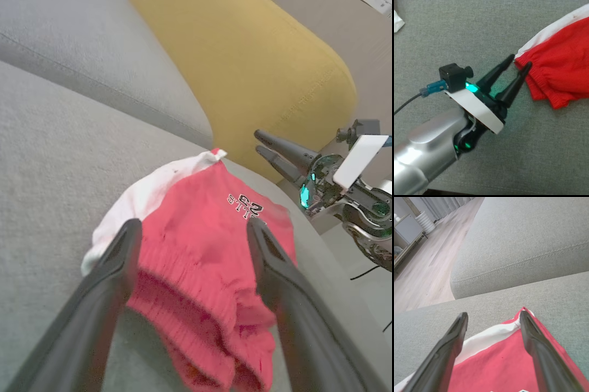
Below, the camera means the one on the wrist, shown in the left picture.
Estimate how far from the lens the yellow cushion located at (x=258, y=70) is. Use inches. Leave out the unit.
26.7
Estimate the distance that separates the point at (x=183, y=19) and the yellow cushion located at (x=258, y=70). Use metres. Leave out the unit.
0.360
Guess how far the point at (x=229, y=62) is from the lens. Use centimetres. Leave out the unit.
72.9
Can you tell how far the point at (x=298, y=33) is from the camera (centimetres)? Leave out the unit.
69.1
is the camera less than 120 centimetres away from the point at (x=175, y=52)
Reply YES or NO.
YES
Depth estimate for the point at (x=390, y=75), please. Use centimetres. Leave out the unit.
78.2
